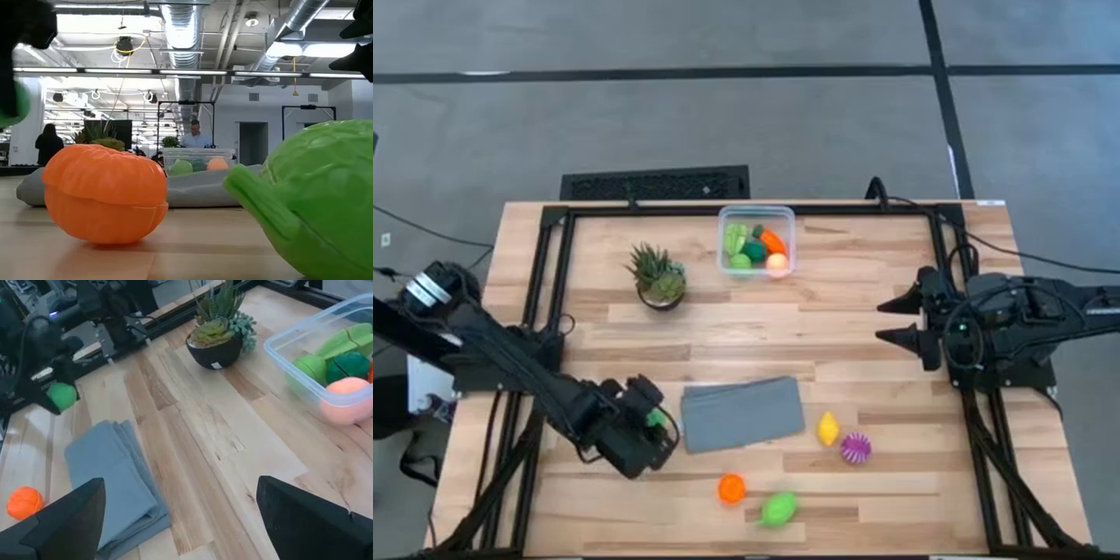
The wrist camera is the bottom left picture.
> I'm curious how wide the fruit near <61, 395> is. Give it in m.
0.043 m
